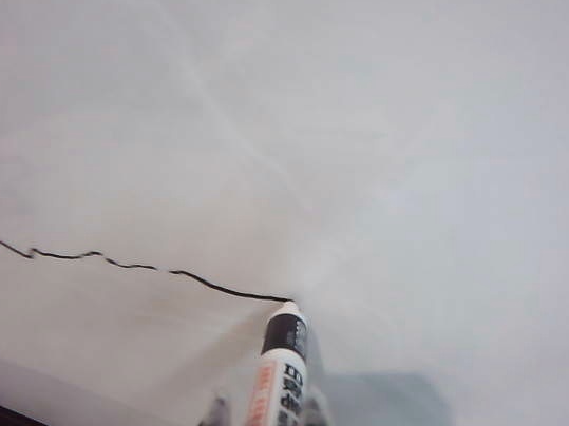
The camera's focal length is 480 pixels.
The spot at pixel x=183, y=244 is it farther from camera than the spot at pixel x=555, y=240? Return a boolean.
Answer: true
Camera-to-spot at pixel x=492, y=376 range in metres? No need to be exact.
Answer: 0.18 meters
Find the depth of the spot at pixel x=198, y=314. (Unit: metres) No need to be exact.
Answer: 0.23 meters
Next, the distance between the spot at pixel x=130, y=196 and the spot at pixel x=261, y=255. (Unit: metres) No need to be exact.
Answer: 0.06 meters
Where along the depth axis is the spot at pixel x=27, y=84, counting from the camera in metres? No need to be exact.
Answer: 0.20 meters
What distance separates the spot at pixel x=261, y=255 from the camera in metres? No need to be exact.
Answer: 0.19 meters
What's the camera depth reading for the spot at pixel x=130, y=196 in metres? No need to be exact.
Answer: 0.21 meters
